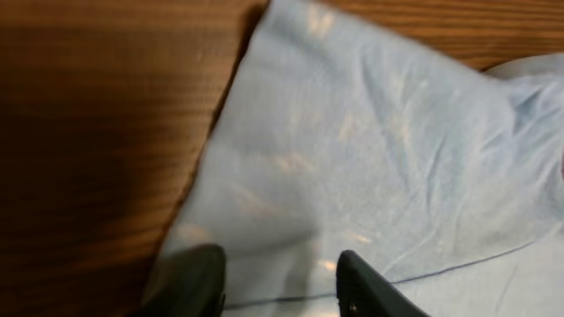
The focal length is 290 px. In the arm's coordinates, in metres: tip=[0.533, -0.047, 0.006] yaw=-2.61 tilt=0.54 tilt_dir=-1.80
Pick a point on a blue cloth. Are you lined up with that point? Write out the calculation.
Blue cloth: at (382, 155)
Spot straight below the gripper: (267, 247)
Offset right in the picture ≈ 0.053 m
Offset up in the picture ≈ 0.034 m
Picture right, in the arm's axes = (cos(yaw), sin(yaw)) = (cos(-2.61), sin(-2.61)) = (-0.862, -0.507)
Picture up, in the arm's axes = (-sin(yaw), cos(yaw)) = (0.507, -0.862)
Move = offset right * picture right + offset up * picture up = 0.053 * (-0.862, -0.507) + 0.034 * (0.507, -0.862) = (-0.028, -0.056) m
Goal = tip + move = (0.533, -0.047) + (-0.028, -0.056) = (0.505, -0.103) m
Length of the move = sqrt((-0.028)^2 + (-0.056)^2) = 0.063 m
Lined up (within 0.02 m)? 0.063 >= 0.02, so no
